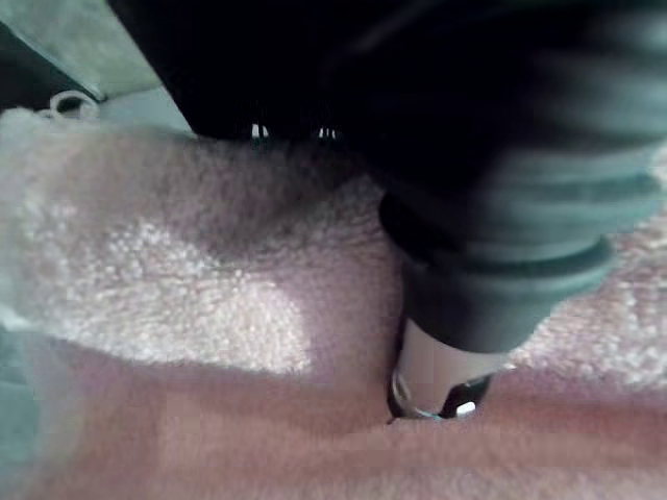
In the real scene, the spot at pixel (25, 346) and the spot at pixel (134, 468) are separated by 7.5 centimeters, point to point.
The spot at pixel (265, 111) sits 9.5 centimeters from the camera.
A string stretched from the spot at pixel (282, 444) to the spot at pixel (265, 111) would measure 11.5 centimeters.
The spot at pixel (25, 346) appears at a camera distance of 14.1 centimeters.
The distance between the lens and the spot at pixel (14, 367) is 14.0 centimeters.
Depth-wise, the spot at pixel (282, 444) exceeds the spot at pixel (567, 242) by 4.8 centimeters.
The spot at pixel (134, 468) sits 12.7 centimeters from the camera.
